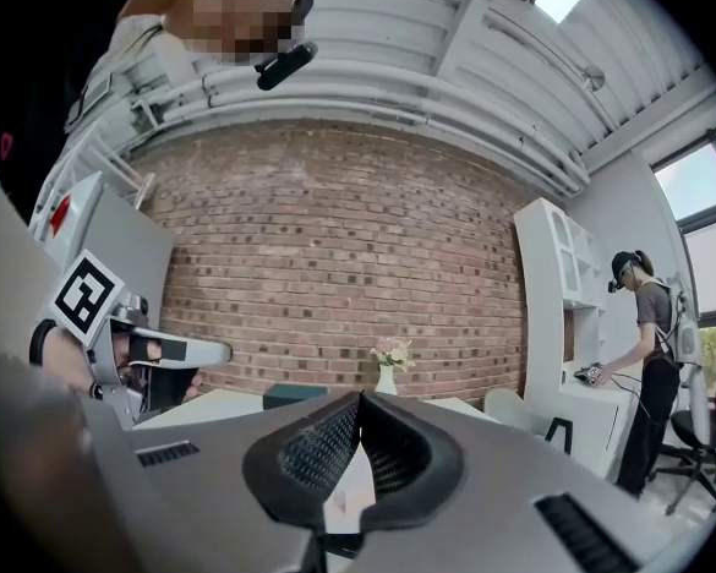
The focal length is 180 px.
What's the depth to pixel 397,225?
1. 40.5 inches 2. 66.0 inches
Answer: 1. 40.5 inches
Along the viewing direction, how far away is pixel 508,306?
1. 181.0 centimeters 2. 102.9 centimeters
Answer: 2. 102.9 centimeters
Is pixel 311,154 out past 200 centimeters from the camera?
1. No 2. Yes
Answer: 1. No
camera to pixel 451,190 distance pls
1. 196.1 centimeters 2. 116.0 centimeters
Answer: 2. 116.0 centimeters
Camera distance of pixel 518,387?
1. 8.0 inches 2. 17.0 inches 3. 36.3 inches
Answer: 3. 36.3 inches
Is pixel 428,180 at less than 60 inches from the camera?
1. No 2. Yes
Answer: 2. Yes
